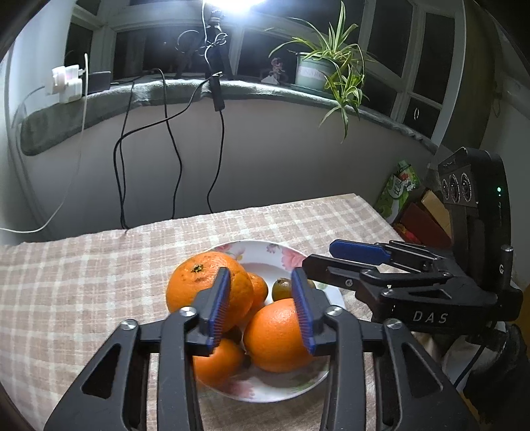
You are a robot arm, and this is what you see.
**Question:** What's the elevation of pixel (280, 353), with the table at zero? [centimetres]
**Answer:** It's 5.7 centimeters up.

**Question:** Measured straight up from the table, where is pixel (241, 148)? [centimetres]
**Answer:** It's 5.8 centimeters up.

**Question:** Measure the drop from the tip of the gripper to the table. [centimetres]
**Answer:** I'd estimate 10.2 centimeters.

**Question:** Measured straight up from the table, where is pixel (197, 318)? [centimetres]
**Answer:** Its height is 12.7 centimeters.

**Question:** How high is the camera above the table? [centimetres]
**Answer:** It's 21.1 centimeters up.

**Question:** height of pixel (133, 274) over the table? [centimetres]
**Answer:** Its height is 0.0 centimeters.

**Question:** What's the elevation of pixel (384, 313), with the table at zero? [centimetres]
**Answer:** It's 13.1 centimeters up.

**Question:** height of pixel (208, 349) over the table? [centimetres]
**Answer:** It's 12.8 centimeters up.

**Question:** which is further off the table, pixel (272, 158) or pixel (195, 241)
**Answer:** Pixel (272, 158) is higher.

